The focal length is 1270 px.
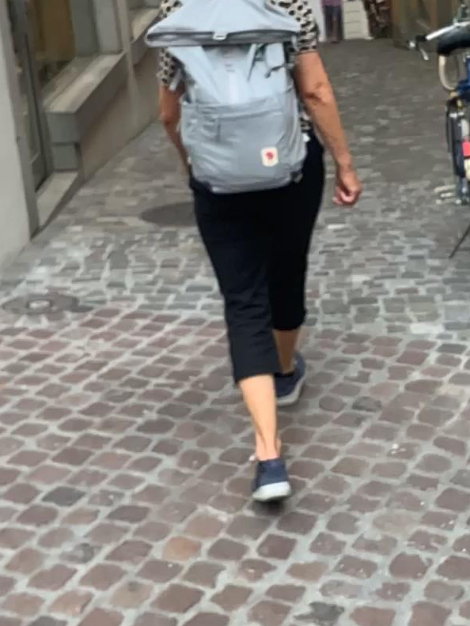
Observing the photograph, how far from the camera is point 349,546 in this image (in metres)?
3.05

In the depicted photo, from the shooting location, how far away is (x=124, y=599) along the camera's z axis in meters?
2.91

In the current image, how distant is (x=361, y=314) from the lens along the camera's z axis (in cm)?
443

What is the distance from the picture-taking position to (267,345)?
3.26 m

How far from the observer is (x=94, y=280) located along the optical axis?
4950 mm

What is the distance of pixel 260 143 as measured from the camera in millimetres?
3001

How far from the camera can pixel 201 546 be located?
310cm

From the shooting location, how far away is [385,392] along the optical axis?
12.6 feet
